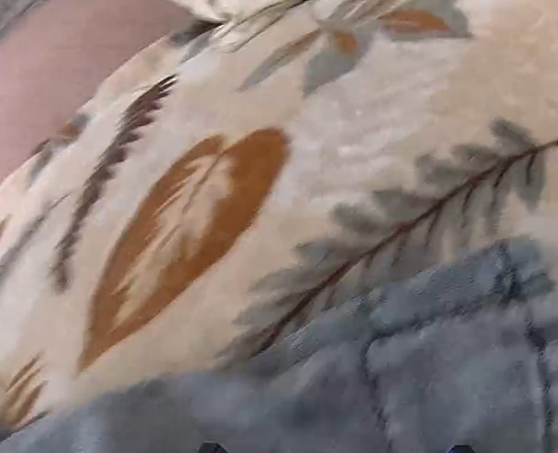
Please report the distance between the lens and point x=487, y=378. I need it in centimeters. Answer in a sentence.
The estimated depth of point x=487, y=378 from the camera is 10.5 cm.
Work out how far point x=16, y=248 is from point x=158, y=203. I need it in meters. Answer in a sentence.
In the real scene, point x=16, y=248 and point x=158, y=203 are separated by 0.222 m, point to point.
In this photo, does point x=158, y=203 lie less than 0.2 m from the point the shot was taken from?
no
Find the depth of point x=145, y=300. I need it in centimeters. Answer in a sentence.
Looking through the camera, point x=145, y=300 is about 22.7 cm away.
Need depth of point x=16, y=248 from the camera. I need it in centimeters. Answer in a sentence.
The distance between the lens and point x=16, y=248 is 37.9 cm.
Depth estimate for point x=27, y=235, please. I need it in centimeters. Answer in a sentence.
Measured from the camera, point x=27, y=235 is 37.9 cm away.
